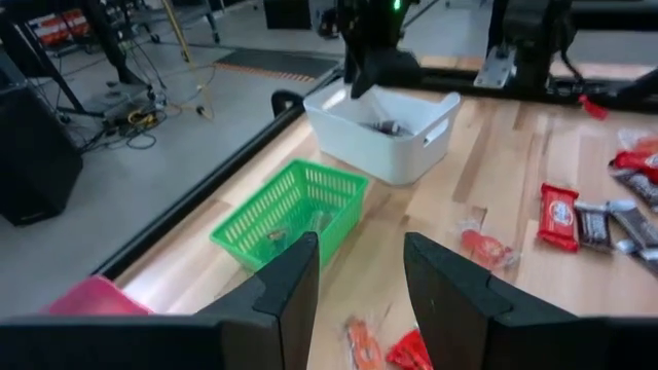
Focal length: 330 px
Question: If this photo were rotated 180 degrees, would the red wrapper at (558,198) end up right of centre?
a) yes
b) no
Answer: b

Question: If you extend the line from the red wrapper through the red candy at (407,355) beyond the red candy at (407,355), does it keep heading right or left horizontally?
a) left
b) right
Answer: a

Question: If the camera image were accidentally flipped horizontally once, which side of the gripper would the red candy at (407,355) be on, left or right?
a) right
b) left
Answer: b

